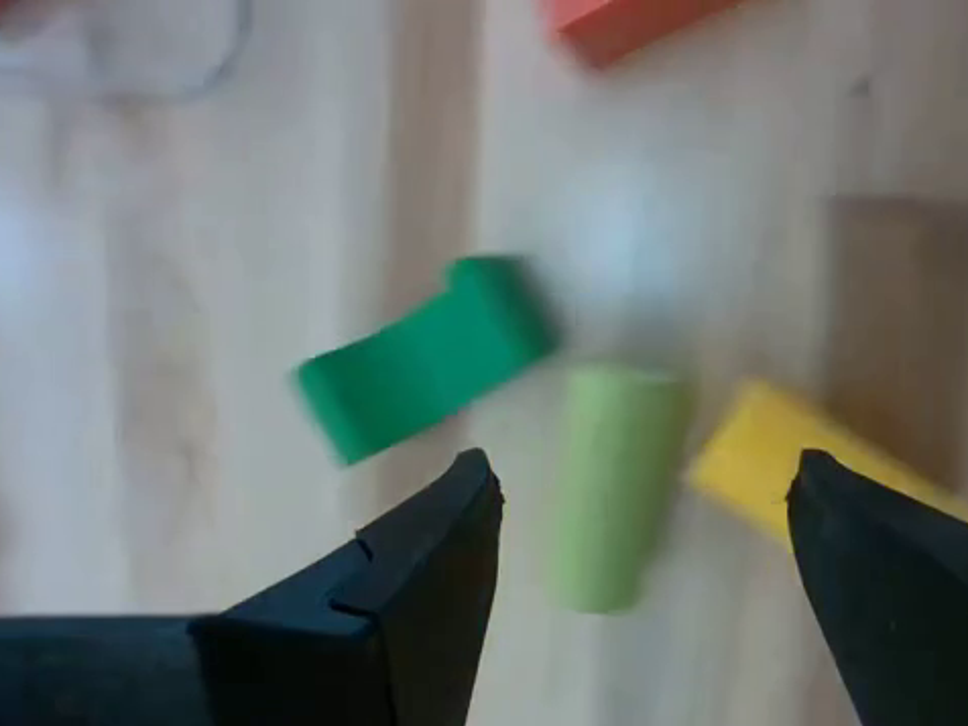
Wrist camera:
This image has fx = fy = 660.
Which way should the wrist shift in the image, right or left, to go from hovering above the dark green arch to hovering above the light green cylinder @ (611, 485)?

right

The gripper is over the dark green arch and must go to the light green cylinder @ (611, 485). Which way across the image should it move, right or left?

right

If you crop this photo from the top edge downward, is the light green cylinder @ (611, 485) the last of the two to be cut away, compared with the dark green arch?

yes

